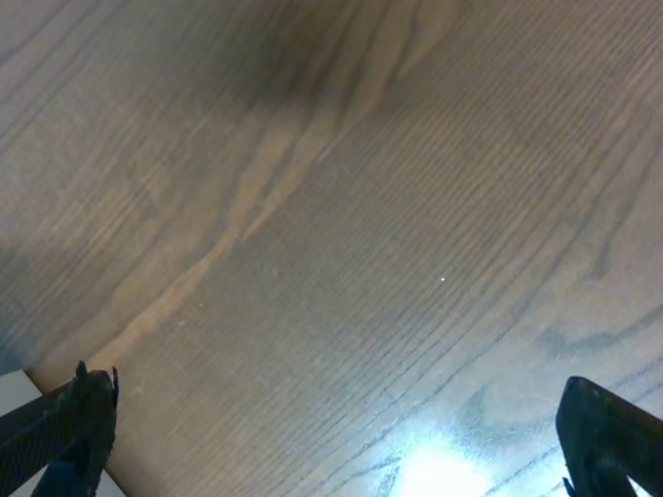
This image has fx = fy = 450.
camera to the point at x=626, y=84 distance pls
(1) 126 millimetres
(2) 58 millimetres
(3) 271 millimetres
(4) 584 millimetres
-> 3
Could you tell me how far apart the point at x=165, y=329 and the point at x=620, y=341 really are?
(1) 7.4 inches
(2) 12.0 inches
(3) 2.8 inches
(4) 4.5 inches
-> 2
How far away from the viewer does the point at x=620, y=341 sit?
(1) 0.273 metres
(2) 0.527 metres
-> 1
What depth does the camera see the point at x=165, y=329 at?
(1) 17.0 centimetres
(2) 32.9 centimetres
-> 2
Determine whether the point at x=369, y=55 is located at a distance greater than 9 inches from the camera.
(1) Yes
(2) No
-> 1
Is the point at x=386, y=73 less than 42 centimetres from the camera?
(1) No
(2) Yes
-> 2
